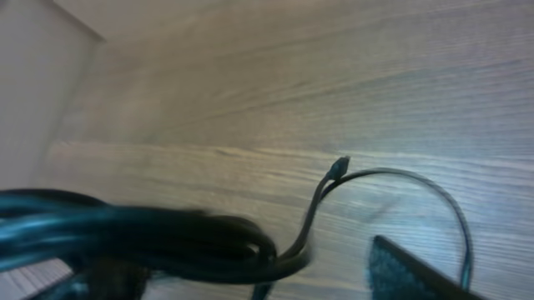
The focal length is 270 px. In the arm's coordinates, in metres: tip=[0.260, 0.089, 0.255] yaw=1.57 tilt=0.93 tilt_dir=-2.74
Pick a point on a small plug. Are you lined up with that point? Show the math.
Small plug: at (340, 167)
Spot straight below the gripper: (371, 258)
Offset right in the image ≈ -0.025 m
Offset up in the image ≈ 0.116 m
Image right, in the arm's axes = (cos(yaw), sin(yaw)) = (cos(1.57), sin(1.57)) = (0.001, 1.000)
Image up, in the arm's axes = (-sin(yaw), cos(yaw)) = (-1.000, 0.001)
Move = offset right × image right + offset up × image up = -0.025 × (0.001, 1.000) + 0.116 × (-1.000, 0.001) = (-0.116, -0.025) m
New position = tip + move = (0.260, 0.089) + (-0.116, -0.025) = (0.144, 0.064) m
Length of the move = √((-0.116)² + (-0.025)²) = 0.119 m
Lined up (within 0.02 m)? 0.119 ≥ 0.02, so no
